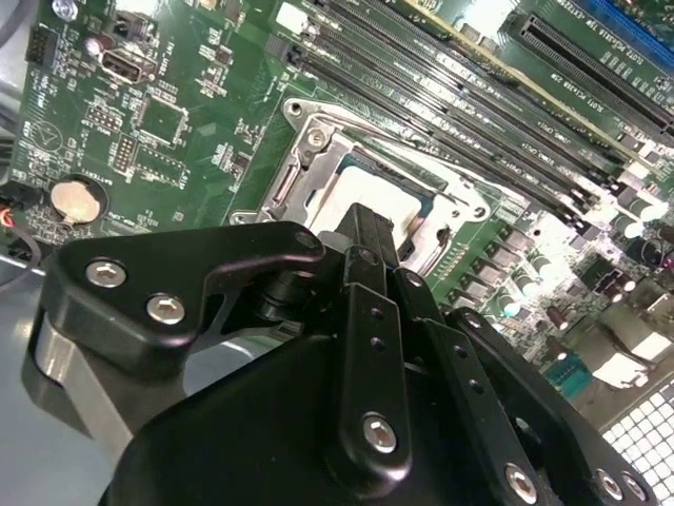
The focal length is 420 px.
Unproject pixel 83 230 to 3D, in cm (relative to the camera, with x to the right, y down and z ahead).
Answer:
(-11.8, -0.9, 19.4)

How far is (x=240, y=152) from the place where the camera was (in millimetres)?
178

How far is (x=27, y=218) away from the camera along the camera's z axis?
0.625 ft

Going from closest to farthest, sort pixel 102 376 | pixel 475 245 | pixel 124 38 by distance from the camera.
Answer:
pixel 102 376 → pixel 124 38 → pixel 475 245

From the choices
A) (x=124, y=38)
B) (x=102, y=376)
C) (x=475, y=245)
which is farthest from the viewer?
(x=475, y=245)

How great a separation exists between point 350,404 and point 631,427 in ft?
0.696

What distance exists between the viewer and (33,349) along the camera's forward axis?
3.02 inches

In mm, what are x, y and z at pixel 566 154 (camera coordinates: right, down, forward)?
(100, -41, 179)

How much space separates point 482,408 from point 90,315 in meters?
0.073

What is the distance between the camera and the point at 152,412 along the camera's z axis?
2.61 inches

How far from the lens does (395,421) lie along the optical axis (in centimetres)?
6.9

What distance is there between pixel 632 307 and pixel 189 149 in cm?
23.0

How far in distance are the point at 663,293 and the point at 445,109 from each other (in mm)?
144

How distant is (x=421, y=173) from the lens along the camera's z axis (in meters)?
0.182

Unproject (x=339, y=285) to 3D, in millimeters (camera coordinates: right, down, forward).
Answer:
(1, 9, 112)

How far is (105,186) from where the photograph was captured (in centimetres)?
18.3

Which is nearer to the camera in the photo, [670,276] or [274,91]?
[274,91]

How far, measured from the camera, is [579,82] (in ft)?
0.541

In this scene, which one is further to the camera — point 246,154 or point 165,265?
point 246,154

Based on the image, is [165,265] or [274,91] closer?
[165,265]

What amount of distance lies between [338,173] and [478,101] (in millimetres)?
64

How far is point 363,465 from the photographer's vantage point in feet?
0.195

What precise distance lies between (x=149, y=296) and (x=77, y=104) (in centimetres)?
13.6
